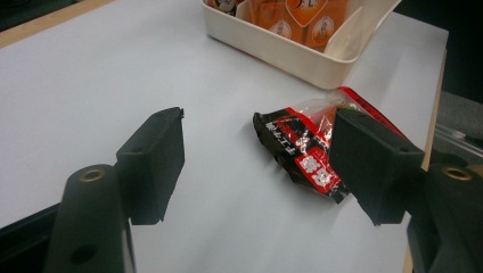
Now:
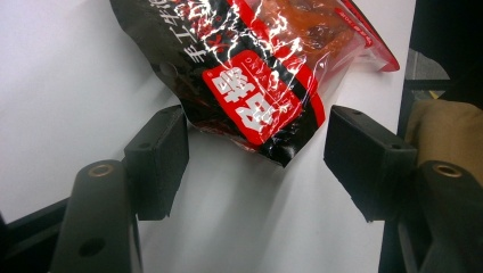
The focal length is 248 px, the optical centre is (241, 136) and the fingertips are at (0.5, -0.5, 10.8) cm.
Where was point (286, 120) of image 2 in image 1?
[338, 180]
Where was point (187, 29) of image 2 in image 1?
[285, 138]
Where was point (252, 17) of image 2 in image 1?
[317, 130]
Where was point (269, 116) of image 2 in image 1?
[329, 179]
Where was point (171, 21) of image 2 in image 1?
[278, 135]
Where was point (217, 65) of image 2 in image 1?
[301, 155]
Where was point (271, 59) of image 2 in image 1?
[328, 151]
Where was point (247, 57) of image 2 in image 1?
[315, 150]
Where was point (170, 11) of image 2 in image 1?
[277, 131]
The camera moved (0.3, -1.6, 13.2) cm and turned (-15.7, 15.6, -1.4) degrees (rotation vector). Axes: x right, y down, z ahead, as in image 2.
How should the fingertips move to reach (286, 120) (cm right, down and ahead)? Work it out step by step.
Same point in image 1: (338, 180)
Lens distortion: small
With the camera's turn undone = (338, 180) rotated by (15.7, -15.6, 1.4) degrees = (265, 112)
Disparity in x = 265 - 286 = -21 px
Pixels from centre = 265 - 241 = 24 px
Depth = (focal length * move right - pixels from centre * move ahead) / disparity = (248 * 0.3 - 24 * 13.2) / (-21) = (74.4 - 316.8) / (-21) = -242.4 / (-21) = 11.5 cm
Right of the camera = (x - centre x) * depth / focal length = (286 - 241) * 11.5 / 248 = 2.1 cm
Down from the camera = (y - centre y) * depth / focal length = (120 - 136) * 11.5 / 248 = -0.7 cm
Offset = (right, down, depth) - fingertips = (2.1, -0.7, 11.5) - (0.5, -0.5, 10.8) = (1.6, -0.2, 0.7) cm
Between the fingers? maybe
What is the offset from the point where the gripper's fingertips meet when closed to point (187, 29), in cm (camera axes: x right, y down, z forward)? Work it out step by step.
Same point in image 1: (285, 138)
Lens distortion: small
With the camera's turn undone = (285, 138) rotated by (15.7, -15.6, 1.4) degrees = (218, 69)
Disparity in y = 69 - 29 = 40 px
Pixels from centre = 69 - 136 = -67 px
Depth = (focal length * move down - pixels from centre * move ahead) / disparity = (248 * (-1.6) - (-67) * 13.2) / 40 = (-396.8 - (-884.4)) / 40 = 487.6 / 40 = 12.2 cm
Right of the camera = (x - centre x) * depth / focal length = (187 - 241) * 12.2 / 248 = -2.7 cm
Down from the camera = (y - centre y) * depth / focal length = (29 - 136) * 12.2 / 248 = -5.3 cm
Offset = (right, down, depth) - fingertips = (-2.7, -5.3, 12.2) - (0.5, -0.5, 10.8) = (-3.2, -4.8, 1.4) cm
Between the fingers? no
